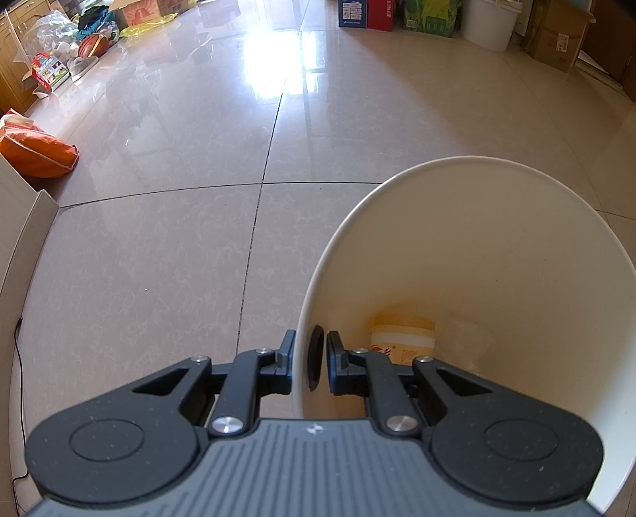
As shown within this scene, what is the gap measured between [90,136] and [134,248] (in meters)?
0.559

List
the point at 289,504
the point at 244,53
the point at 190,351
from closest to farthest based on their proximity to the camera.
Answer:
1. the point at 289,504
2. the point at 190,351
3. the point at 244,53

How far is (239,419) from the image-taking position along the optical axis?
0.063m

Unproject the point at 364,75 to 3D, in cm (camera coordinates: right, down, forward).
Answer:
(12.6, -47.9, 62.3)

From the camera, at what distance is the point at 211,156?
525 millimetres

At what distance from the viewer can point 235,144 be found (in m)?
0.532

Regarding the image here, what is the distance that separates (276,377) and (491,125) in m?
0.710

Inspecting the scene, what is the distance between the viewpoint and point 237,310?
389mm

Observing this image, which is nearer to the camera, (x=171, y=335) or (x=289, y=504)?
(x=289, y=504)

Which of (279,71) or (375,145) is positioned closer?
(375,145)

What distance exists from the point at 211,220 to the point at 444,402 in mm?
454

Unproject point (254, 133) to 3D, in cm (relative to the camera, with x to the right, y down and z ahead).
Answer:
(-12.0, -26.4, 54.2)

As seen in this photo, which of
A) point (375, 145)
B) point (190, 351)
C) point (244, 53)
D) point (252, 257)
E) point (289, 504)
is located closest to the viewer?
point (289, 504)

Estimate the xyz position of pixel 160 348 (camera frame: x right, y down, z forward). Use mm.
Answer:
(-223, 120, 372)

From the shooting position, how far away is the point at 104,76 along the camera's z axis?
2.884 ft

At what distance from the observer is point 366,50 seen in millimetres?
696

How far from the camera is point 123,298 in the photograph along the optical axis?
1.344 feet

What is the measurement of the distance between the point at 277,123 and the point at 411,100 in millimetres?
311

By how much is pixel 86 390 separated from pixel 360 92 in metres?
0.809

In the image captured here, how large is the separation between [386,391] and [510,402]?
0.119 feet

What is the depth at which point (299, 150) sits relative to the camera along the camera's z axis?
509 millimetres

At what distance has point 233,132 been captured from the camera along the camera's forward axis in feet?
1.807

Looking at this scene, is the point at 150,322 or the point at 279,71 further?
the point at 279,71
